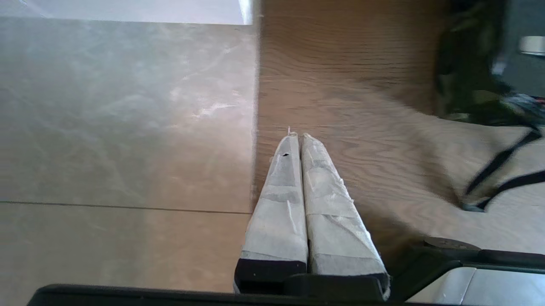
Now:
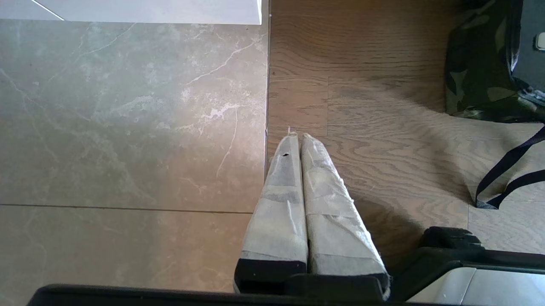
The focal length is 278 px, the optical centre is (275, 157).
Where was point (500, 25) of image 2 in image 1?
[487, 29]
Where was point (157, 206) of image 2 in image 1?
[145, 205]
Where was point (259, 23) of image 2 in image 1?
[248, 23]
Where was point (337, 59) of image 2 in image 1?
[327, 60]
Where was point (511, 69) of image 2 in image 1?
[494, 73]
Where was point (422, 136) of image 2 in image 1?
[410, 138]
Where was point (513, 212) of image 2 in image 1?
[501, 215]
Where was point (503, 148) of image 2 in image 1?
[491, 152]
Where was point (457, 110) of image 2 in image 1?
[445, 113]
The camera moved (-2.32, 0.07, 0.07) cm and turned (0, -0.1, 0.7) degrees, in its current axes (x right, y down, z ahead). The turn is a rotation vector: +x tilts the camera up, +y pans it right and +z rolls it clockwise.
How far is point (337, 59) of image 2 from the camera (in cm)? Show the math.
Same point in image 1: (327, 60)
Lens distortion: small
Corrected for the turn = (327, 60) rotated by (0, 0.1, -0.7) degrees = (326, 59)
Shift in x = 326 - 337 = -11 px
Pixels from centre = 326 - 275 = 51 px
Depth = (focal length · move right - pixels from centre · move ahead) / shift = (278 · (-2.32) - 51 · 0.07) / (-11) = (-644.96 - 3.57) / (-11) = -648.53 / (-11) = 59.0 cm
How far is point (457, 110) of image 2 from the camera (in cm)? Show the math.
Same point in image 1: (445, 113)
Lens distortion: small
Corrected for the turn = (445, 113) rotated by (0, 0.1, -0.7) degrees = (445, 111)
Shift in x = 445 - 457 = -12 px
Pixels from centre = 445 - 275 = 170 px
Depth = (focal length · move right - pixels from centre · move ahead) / shift = (278 · (-2.32) - 170 · 0.07) / (-12) = (-644.96 - 11.9) / (-12) = -656.86 / (-12) = 54.7 cm
